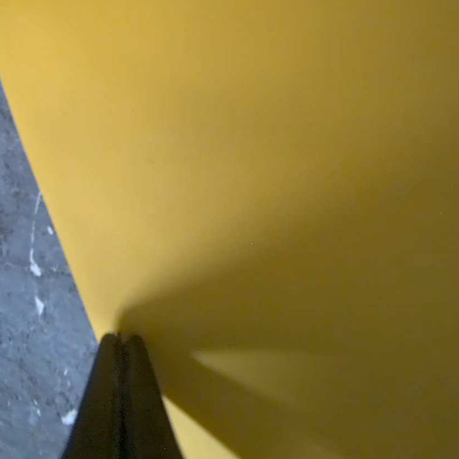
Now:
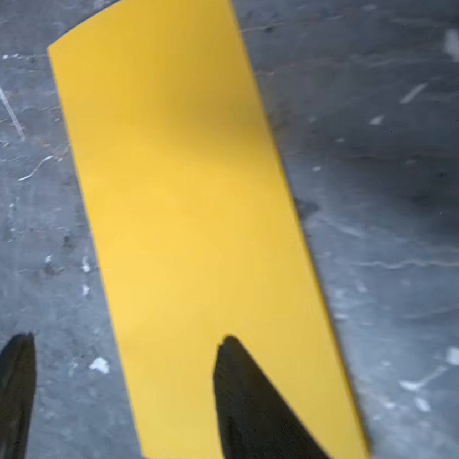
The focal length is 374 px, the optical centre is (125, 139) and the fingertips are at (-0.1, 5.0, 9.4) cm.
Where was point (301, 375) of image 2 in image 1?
out of view
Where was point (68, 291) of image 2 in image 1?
[10, 304]
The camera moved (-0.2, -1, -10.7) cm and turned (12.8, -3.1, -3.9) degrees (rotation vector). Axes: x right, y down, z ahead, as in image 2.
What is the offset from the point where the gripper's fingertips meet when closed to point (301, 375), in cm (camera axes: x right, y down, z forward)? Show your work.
In image 1: out of view, so can't triangulate
Depth by eye ≈ 14.8 cm
Right of the camera ≈ 7.0 cm
Down from the camera ≈ 8.8 cm
Offset = (right, down, depth) − fingertips = (7.0, 8.8, 14.8) − (-0.1, 5.0, 9.4) = (7.1, 3.8, 5.4) cm
Between the fingers? no
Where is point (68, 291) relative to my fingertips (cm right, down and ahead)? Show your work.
In image 1: (10, 304)
Lens distortion: small
Corrected for the turn = (10, 304) rotated by (-12.8, 3.1, 3.9) degrees = (3, 403)
Parallax in y = 403 − 291 = 112 px
Pixels from centre = 403 − 139 = 264 px
Depth = (focal length × move down − pixels from centre × move ahead) ÷ parallax = (374 × (-1) − 264 × (-10.7)) ÷ 112 = (-374 − (-2824.8)) ÷ 112 = 2450.8 ÷ 112 = 21.9 cm
Right of the camera ≈ -3.3 cm
Down from the camera ≈ 8.3 cm
Offset = (right, down, depth) − fingertips = (-3.3, 8.3, 21.9) − (-0.1, 5.0, 9.4) = (-3.2, 3.3, 12.5) cm
Between the fingers? no
